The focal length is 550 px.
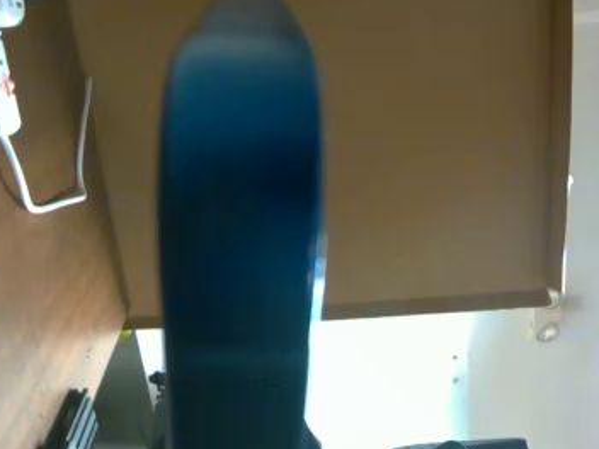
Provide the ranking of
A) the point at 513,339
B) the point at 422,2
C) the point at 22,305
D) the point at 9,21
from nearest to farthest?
the point at 9,21 → the point at 22,305 → the point at 422,2 → the point at 513,339

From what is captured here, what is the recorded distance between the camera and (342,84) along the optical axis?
0.883 metres

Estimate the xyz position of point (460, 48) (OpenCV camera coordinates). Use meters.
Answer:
(0.245, -0.271, 0.872)

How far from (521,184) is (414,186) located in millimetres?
174

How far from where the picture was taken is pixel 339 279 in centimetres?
99.4

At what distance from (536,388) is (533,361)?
15.9 centimetres

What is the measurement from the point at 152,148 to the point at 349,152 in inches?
12.90

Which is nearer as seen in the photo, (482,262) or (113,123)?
(113,123)

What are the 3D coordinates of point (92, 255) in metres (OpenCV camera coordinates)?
(-0.316, 0.048, 0.818)

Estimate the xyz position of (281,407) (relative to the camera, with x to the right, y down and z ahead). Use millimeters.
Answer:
(-2, 19, 57)

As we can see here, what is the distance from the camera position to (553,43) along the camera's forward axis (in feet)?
2.879

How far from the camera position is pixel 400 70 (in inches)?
34.56

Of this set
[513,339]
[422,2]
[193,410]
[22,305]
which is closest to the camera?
[193,410]

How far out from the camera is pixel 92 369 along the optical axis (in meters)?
0.762

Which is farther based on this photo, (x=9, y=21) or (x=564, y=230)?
(x=564, y=230)

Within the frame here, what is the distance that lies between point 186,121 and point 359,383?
290.9cm

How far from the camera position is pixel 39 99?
2.221ft

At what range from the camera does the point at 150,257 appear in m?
0.970

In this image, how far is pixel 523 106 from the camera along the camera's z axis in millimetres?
902

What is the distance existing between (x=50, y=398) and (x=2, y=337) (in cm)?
12.8

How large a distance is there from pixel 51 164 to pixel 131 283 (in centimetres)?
34.7

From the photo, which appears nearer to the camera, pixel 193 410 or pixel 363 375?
pixel 193 410

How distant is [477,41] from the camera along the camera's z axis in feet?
2.853
